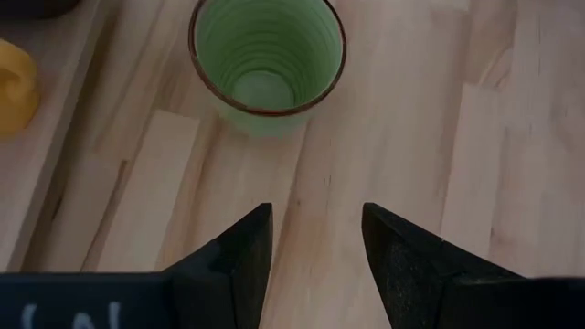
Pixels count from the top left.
(1) Depth estimate for pixel (260, 76), please. Round it.
Solution: 10 inches
(2) How much extra depth does pixel (464, 198) have over pixel (473, 264)? Round it.
Solution: 8 inches
(3) Depth reading at pixel (181, 71)? Round it.
Solution: 11 inches
(4) What's the z-distance of pixel (300, 227) from the camera? Round it.
Solution: 10 inches
